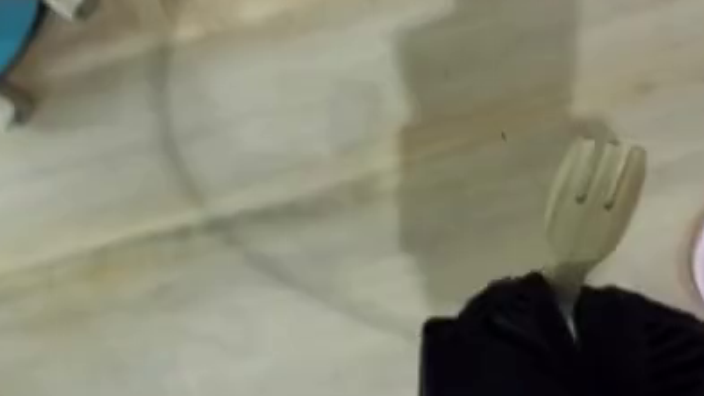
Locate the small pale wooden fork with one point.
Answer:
[590, 206]

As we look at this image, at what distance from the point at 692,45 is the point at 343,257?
0.683 feet

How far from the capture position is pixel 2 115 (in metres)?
0.344

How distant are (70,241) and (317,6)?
0.187 meters

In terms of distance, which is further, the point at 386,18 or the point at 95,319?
the point at 95,319

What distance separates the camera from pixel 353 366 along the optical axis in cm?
37.5

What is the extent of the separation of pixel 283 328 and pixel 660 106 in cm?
23.5

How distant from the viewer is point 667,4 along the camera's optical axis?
31.2 cm

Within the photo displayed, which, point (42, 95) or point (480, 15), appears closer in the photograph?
point (480, 15)

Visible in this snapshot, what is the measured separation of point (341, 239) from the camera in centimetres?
35.8

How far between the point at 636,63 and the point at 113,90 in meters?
0.265

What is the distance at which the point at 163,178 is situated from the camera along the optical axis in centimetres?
36.0

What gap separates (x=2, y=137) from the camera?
36.4cm

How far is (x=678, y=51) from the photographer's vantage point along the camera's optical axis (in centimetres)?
31.6

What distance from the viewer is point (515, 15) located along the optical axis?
321mm

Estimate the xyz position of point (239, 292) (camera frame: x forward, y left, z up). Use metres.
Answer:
(0.372, 0.063, -0.054)

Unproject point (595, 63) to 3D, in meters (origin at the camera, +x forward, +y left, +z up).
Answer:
(0.322, -0.121, 0.067)

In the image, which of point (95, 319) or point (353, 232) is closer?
point (353, 232)
